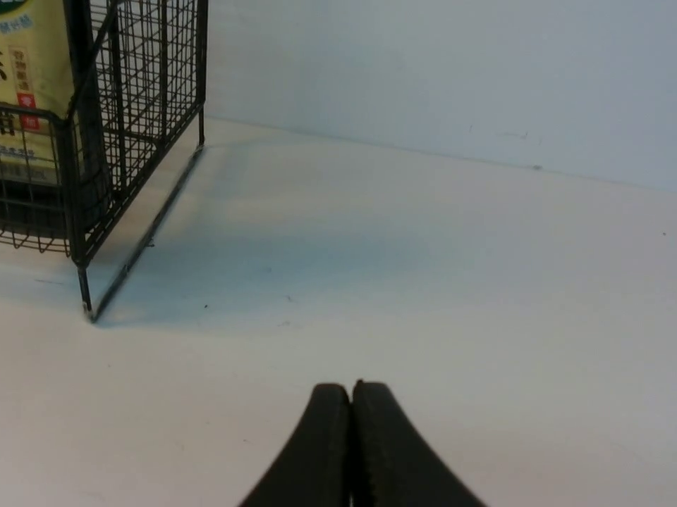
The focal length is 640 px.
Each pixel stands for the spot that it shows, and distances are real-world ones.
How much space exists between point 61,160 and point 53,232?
55mm

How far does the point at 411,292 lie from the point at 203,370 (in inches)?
5.74

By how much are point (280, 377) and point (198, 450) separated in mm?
61

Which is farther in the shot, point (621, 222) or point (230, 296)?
point (621, 222)

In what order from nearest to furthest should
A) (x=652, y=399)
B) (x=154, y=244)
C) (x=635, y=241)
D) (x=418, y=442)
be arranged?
1. (x=418, y=442)
2. (x=652, y=399)
3. (x=154, y=244)
4. (x=635, y=241)

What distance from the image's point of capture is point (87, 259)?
0.330 metres

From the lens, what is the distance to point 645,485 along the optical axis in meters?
0.308

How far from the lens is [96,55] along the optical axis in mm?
305

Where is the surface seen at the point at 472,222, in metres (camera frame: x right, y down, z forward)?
(0.103, -0.023, 0.492)

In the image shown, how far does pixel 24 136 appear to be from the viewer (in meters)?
0.293

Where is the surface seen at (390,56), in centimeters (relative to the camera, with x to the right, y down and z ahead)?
(4.3, -16.4, 53.8)

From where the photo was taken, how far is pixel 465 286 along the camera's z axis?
42.2 cm

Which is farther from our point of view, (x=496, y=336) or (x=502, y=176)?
(x=502, y=176)

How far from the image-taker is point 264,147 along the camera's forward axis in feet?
1.823

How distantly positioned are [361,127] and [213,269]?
0.769 ft

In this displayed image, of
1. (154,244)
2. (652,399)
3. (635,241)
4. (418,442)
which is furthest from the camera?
(635,241)

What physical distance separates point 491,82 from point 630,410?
0.300m

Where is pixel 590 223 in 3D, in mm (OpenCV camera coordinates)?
(199, -24, 509)

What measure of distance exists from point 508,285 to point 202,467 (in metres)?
0.238

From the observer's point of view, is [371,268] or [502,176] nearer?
[371,268]

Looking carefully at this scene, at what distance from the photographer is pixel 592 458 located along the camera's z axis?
31.7cm

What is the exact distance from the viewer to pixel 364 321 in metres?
0.382

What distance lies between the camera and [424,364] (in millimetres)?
357
